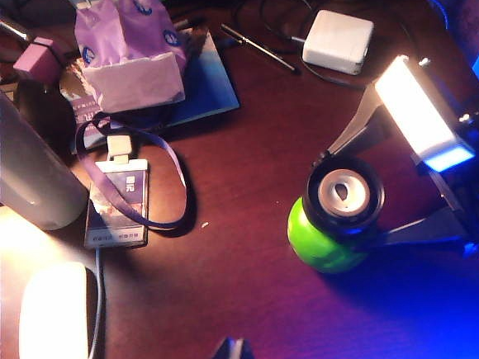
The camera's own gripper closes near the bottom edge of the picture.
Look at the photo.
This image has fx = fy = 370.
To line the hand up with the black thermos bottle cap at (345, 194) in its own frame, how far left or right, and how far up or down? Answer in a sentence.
The gripper should go 0.066 m to the right and 0.064 m down.

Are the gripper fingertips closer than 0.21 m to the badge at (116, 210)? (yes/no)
No.

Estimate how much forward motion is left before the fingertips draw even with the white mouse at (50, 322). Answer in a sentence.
The white mouse at (50, 322) is 0.177 m ahead.

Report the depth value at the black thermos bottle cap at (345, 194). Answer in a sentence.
Its depth is about 0.297 m.

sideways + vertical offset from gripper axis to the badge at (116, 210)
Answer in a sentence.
To center the badge at (116, 210) on the tool axis, the gripper moves 0.161 m to the left and 0.131 m down.

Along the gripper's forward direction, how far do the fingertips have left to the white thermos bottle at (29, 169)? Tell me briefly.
0.230 m along the approach axis.

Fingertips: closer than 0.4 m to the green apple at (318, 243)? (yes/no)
Yes.

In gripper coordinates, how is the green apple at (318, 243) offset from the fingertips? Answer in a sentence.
In the tool frame, the offset from the fingertips to the green apple at (318, 243) is 0.047 m to the right, 0.107 m down and 0.190 m forward.

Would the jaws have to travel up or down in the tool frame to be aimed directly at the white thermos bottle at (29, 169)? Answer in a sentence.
For pointing at the white thermos bottle at (29, 169), the required vertical shift in the gripper's frame is down.

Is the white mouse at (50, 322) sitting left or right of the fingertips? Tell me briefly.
Left, judging by the image.

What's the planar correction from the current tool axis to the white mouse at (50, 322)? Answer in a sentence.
The sideways and vertical offset from the gripper's axis to the white mouse at (50, 322) is 0.193 m to the left and 0.188 m down.

